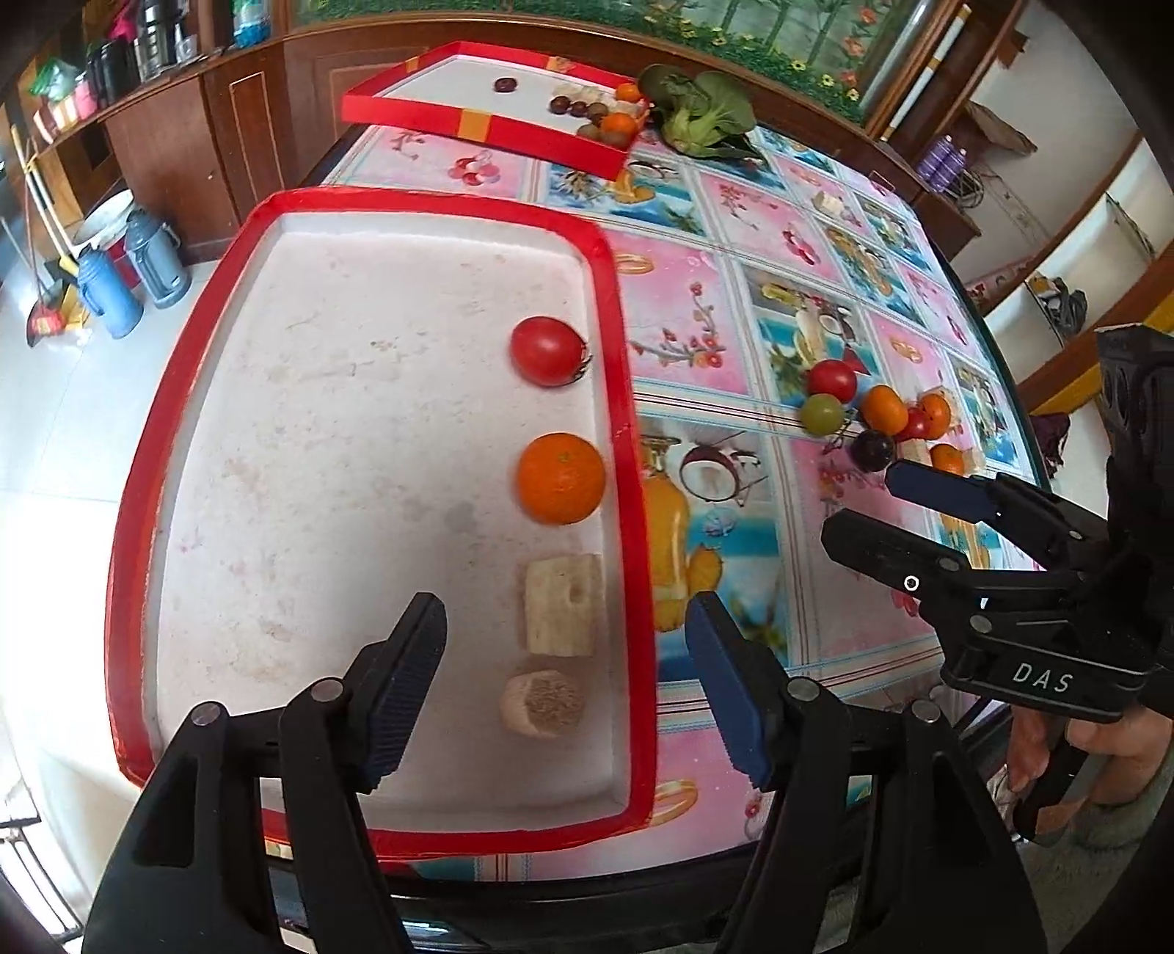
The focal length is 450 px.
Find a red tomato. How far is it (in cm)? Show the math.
Location: (548, 352)
Opposite edges: (537, 315), (560, 385)
Size in pixels = sqrt((560 - 537)**2 + (385 - 315)**2) = 74 px
True size ~ 3.4 cm
Distance = focal length * true size / size in pixels = 450 * 3.4 / 74 = 20.7 cm
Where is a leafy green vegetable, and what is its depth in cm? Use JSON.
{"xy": [706, 111], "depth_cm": 31.6}
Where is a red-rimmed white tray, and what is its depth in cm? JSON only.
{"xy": [340, 422], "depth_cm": 17.5}
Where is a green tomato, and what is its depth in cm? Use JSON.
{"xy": [821, 415], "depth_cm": 22.7}
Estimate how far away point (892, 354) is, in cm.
30.5
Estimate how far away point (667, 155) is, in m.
0.353
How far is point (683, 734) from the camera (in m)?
0.164
